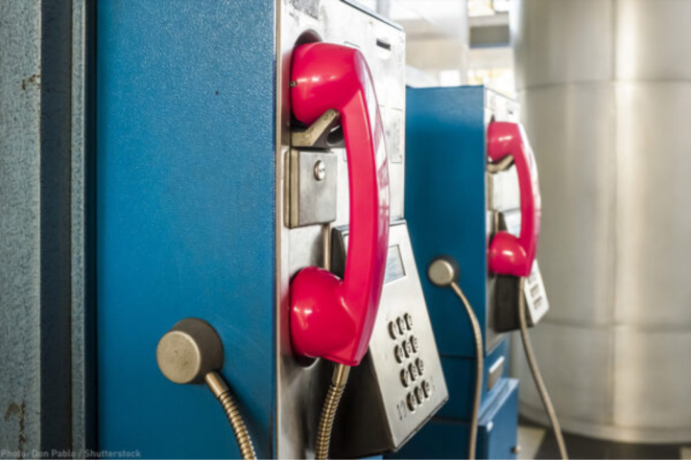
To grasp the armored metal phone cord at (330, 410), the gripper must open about 0.4 in.
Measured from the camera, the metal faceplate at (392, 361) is 30.2 in away.
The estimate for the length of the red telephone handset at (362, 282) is 8.2 in.
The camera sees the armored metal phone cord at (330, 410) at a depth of 28.1 in.
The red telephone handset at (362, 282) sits 27.6 in from the camera.
